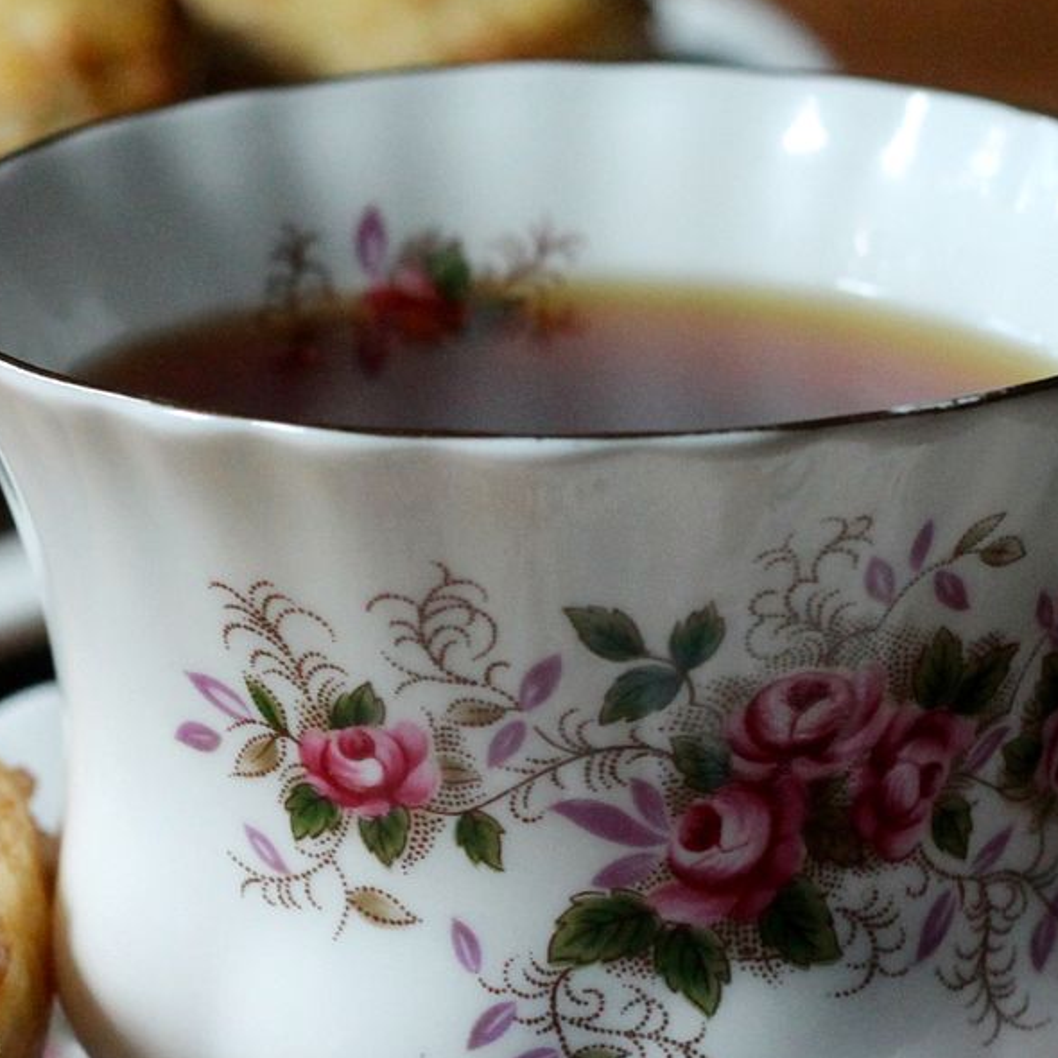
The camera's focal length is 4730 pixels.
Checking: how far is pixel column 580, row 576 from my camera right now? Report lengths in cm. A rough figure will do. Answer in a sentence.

Along the camera's viewing axis, pixel column 580, row 576 is 28 cm out.

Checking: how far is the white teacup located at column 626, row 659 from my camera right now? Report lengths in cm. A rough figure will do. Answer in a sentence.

Along the camera's viewing axis, the white teacup located at column 626, row 659 is 28 cm out.

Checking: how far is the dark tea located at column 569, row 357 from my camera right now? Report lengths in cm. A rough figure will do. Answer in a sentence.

Along the camera's viewing axis, the dark tea located at column 569, row 357 is 33 cm out.

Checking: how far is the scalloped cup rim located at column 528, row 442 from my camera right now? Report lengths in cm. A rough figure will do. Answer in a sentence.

Along the camera's viewing axis, the scalloped cup rim located at column 528, row 442 is 27 cm out.

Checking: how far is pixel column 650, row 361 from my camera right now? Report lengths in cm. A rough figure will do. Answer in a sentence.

Along the camera's viewing axis, pixel column 650, row 361 is 32 cm out.

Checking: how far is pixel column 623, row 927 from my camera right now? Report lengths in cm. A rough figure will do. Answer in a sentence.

Along the camera's viewing axis, pixel column 623, row 927 is 29 cm out.

